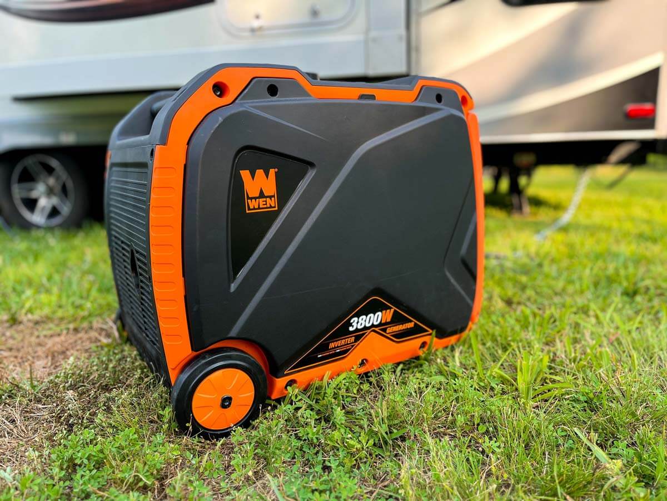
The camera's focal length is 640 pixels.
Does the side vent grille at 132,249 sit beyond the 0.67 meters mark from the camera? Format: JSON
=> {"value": true}
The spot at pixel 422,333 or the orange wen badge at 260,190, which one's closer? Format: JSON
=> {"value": "orange wen badge at 260,190"}
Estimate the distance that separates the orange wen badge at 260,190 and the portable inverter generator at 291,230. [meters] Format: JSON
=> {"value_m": 0.078}
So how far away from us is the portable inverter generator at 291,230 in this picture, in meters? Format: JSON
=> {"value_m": 0.969}
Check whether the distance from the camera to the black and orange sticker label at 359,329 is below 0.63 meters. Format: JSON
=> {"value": false}
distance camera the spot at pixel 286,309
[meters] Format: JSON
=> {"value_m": 0.988}
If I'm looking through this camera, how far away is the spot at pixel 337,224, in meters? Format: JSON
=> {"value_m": 1.004}
